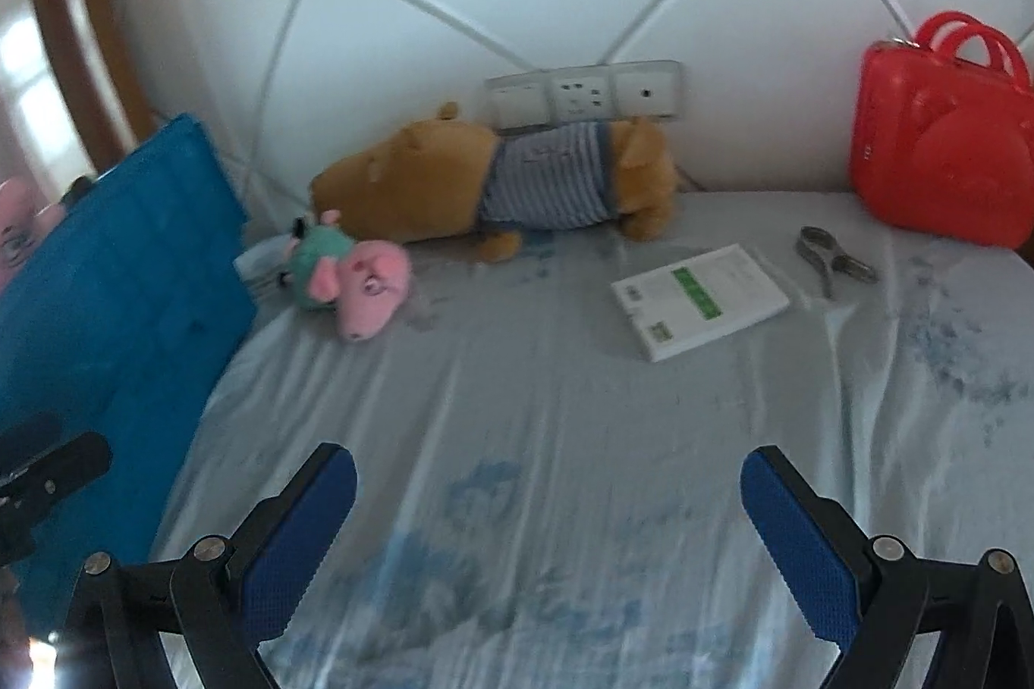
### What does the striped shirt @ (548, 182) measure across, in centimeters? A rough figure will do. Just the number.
15

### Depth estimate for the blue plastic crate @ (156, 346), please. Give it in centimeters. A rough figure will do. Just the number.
35

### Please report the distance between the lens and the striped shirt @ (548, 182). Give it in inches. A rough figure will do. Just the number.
20

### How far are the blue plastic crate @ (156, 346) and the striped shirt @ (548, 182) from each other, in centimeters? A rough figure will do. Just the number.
47

